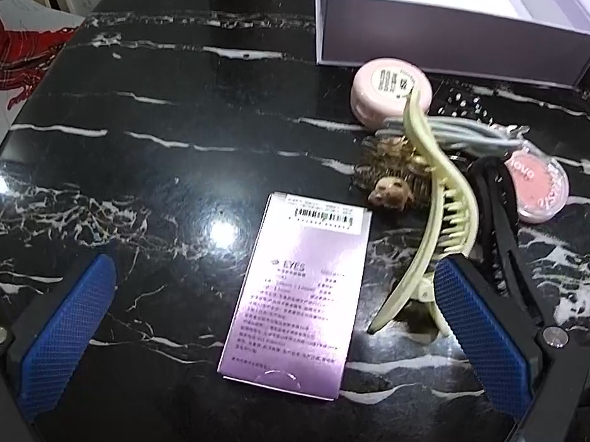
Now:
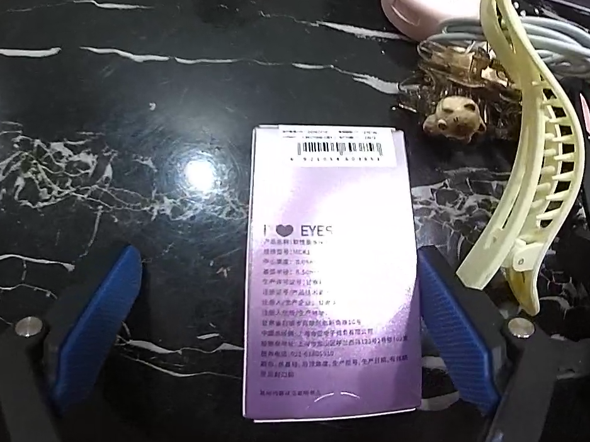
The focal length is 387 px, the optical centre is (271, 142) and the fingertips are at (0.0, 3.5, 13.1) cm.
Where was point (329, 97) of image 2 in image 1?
[302, 177]
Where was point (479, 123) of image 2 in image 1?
[407, 196]
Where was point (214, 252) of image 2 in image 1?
[214, 281]
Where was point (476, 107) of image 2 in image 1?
[404, 184]
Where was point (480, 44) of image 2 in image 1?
[405, 139]
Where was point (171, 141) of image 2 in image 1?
[189, 206]
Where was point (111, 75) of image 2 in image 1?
[146, 155]
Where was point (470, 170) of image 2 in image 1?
[406, 231]
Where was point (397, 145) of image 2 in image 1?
[364, 214]
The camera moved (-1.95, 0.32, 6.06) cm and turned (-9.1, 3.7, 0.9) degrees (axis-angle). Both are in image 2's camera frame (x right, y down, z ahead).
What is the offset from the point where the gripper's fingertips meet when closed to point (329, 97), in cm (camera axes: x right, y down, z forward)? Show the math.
Match in image 1: (302, 177)
Lens distortion: small
Without the rotation = (302, 177) rotated by (9.1, -3.7, -0.9) degrees = (277, 115)
Shift in x = 277 - 329 = -52 px
Pixels from centre = 277 - 271 = 6 px
Depth = (focal length × move right - pixels from centre × move ahead) / shift = (387 × (-1.95) - 6 × 6.06) / (-52) = (-754.65 - 36.36) / (-52) = -791.01 / (-52) = 15.2 cm
Right of the camera = (x - centre x) × depth / focal length = (329 - 271) × 15.2 / 387 = 2.3 cm
Down from the camera = (y - centre y) × depth / focal length = (97 - 142) × 15.2 / 387 = -1.8 cm
From the fingertips = (right, down, depth) - fingertips = (2.3, -1.8, 15.2) - (0.0, 3.5, 13.1) = (2.3, -5.3, 2.1) cm
If I closed now, would that point be between the fingertips? no
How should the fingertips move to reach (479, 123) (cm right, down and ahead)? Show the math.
Match in image 1: (407, 196)
Lens distortion: too large to triangulate
Depth ≈ 12.5 cm
Right of the camera ≈ 7.5 cm
Down from the camera ≈ -0.7 cm
From the fingertips = (right, down, depth) - fingertips = (7.5, -0.7, 12.5) - (0.0, 3.5, 13.1) = (7.5, -4.2, -0.6) cm
If I closed now, would that point be between the fingertips? no
